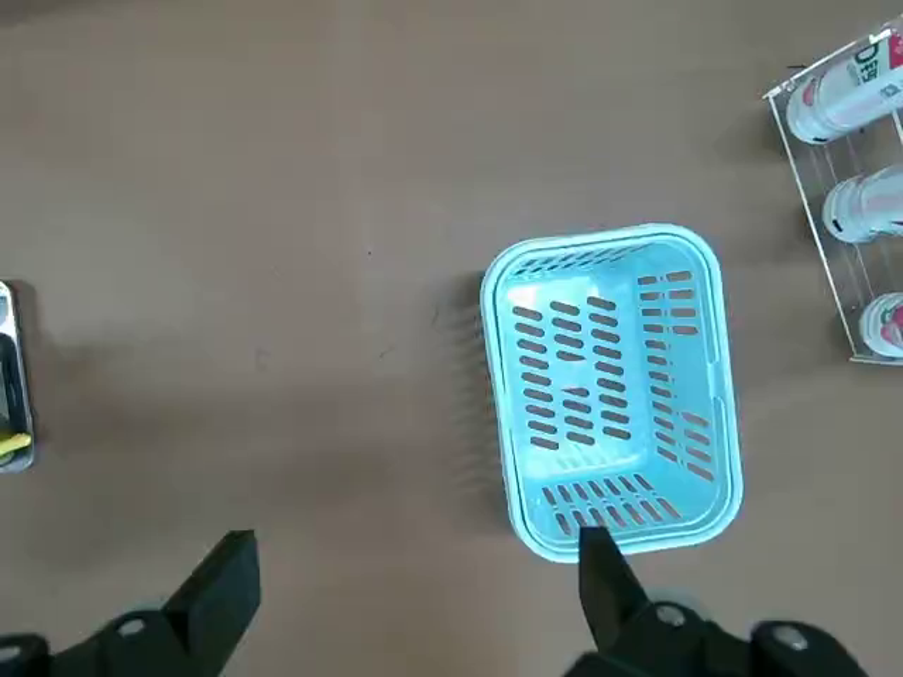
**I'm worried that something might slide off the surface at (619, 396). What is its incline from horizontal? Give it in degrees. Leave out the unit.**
3

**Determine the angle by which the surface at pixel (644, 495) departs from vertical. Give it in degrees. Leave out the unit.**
6

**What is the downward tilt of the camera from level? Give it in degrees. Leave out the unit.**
87

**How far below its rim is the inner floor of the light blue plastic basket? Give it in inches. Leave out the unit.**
5.8

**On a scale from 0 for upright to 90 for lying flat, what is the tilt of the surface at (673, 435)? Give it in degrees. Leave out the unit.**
6

